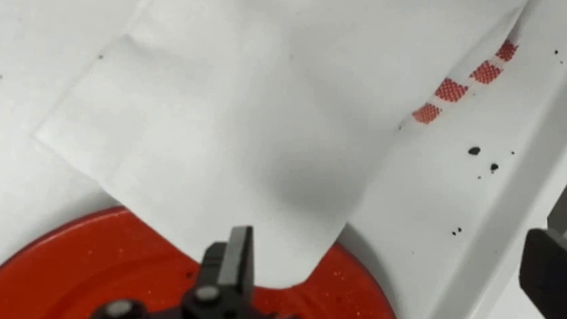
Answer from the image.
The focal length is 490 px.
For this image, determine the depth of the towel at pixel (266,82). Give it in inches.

9.6 in

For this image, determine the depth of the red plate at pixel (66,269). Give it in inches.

9.9 in

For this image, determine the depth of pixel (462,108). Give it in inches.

11.0 in

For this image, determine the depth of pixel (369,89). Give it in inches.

8.5 in

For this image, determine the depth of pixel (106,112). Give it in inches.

9.3 in

